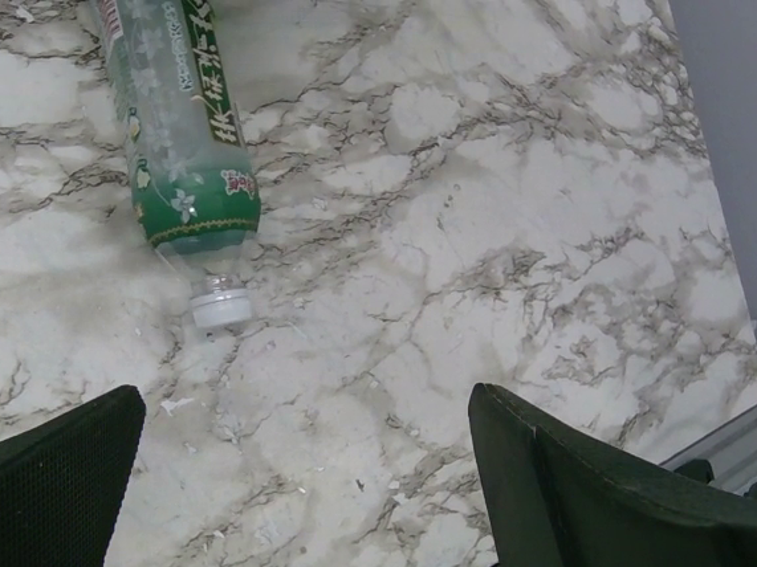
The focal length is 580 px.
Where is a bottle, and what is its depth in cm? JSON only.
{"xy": [196, 199], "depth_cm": 27.2}
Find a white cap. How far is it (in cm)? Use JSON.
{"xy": [223, 308], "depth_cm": 30.2}
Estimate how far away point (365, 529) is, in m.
0.365
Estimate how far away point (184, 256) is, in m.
0.297
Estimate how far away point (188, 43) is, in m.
0.279
